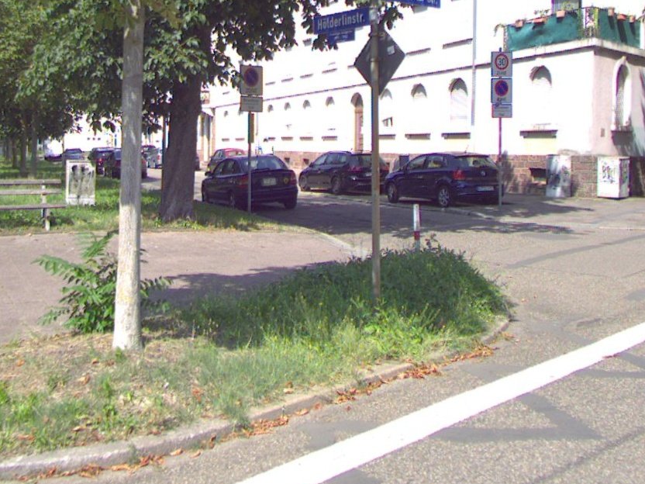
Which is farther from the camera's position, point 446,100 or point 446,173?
point 446,100

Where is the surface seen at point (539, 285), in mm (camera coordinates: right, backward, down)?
(2411, -9574, 444)

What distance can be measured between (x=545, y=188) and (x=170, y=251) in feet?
51.5

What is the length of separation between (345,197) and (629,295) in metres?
15.2

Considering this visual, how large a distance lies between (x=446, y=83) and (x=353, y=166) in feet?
15.8

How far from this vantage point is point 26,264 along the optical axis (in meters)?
9.09

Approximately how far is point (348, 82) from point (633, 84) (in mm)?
13454

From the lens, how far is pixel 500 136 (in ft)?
82.7

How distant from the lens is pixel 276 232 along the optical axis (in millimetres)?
13309

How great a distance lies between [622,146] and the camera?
23209mm

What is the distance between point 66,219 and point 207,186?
9.35m

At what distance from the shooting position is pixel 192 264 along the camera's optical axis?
9427mm

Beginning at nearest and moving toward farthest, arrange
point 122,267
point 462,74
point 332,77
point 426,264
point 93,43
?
point 426,264, point 122,267, point 93,43, point 462,74, point 332,77

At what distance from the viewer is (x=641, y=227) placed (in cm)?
1642

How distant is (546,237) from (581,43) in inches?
355

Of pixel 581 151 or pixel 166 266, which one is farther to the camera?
pixel 581 151

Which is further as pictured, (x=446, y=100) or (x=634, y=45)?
(x=446, y=100)

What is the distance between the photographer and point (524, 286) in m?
9.56

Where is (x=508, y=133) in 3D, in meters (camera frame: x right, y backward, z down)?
(5.86, -26.18, -3.40)

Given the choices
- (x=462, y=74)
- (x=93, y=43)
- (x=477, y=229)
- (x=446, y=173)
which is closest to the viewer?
(x=93, y=43)

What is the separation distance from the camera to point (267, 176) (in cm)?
1894

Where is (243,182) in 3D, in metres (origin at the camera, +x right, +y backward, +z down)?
(-1.92, -18.77, -1.37)

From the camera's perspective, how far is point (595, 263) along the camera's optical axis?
37.5 feet
